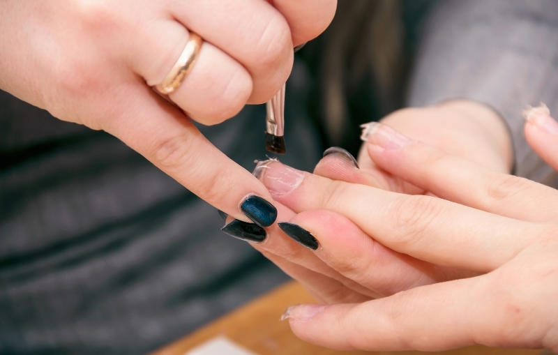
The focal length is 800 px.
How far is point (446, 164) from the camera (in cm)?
28.1
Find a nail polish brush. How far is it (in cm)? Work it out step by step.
Pixel: (277, 120)
Endpoints: (271, 152), (296, 46)
Size in the image = √((296 − 271)² + (152 − 46)²) = 109 px
Physical size ≈ 3.6 cm
Distance = focal length × physical size ÷ size in the image = 800 × 3.6 ÷ 109 = 26.4 cm
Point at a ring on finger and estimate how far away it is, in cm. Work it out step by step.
Pixel: (181, 65)
Endpoints: (163, 94), (199, 36)
Size in the image = √((199 − 163)² + (94 − 36)²) = 68 px
Physical size ≈ 1.9 cm
Distance = focal length × physical size ÷ size in the image = 800 × 1.9 ÷ 68 = 22.4 cm
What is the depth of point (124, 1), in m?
0.218
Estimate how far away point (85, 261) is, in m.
0.360
